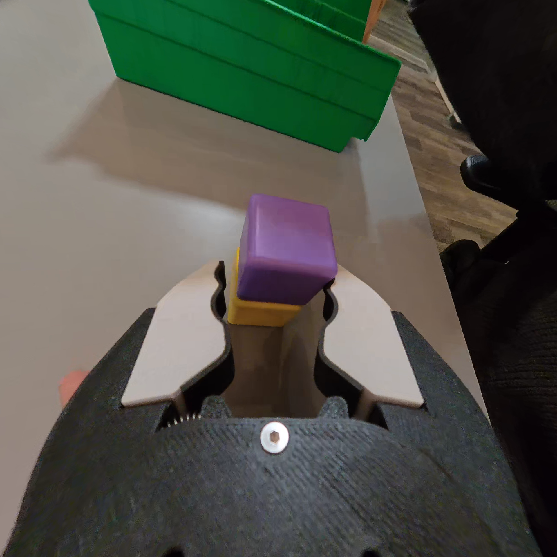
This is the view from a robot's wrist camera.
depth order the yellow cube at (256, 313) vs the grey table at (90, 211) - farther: the grey table
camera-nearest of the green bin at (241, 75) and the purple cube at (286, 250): the purple cube
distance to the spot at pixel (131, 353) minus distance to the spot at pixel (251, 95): -7 inches
